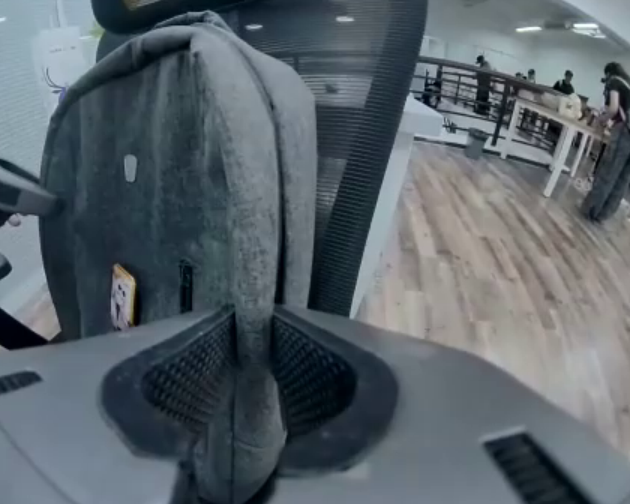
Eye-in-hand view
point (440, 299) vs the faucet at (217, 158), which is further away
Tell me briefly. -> I don't see a faucet.
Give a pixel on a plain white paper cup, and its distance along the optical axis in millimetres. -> This image doesn't seem to have a plain white paper cup in it.
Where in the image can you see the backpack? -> (177, 185)
